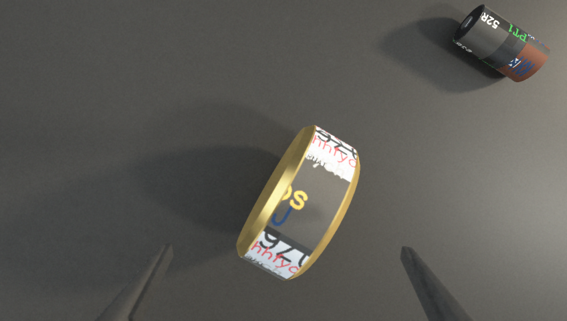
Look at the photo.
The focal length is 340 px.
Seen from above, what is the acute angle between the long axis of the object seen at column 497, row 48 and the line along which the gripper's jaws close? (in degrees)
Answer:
30
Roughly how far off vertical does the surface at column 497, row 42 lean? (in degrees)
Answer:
64
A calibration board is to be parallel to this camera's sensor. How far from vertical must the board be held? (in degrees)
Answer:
84
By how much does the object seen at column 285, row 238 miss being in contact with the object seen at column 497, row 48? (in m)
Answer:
0.10
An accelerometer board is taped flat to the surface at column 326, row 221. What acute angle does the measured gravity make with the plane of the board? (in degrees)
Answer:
82
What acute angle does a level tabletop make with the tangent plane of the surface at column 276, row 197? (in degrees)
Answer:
44
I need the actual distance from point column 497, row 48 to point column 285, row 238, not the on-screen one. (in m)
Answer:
0.17
